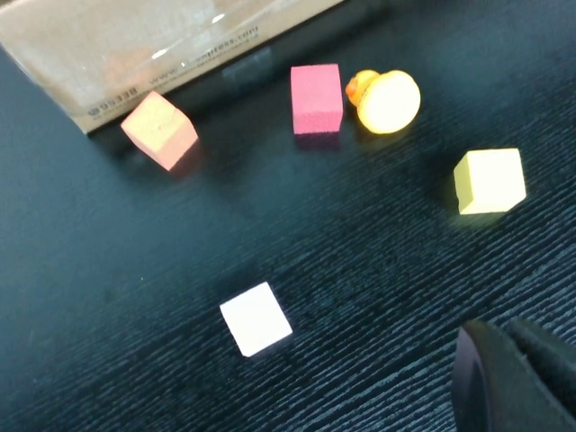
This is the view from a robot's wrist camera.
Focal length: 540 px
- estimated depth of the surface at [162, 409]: 37.8cm
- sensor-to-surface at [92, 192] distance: 42.8cm
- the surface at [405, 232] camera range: 40.7cm
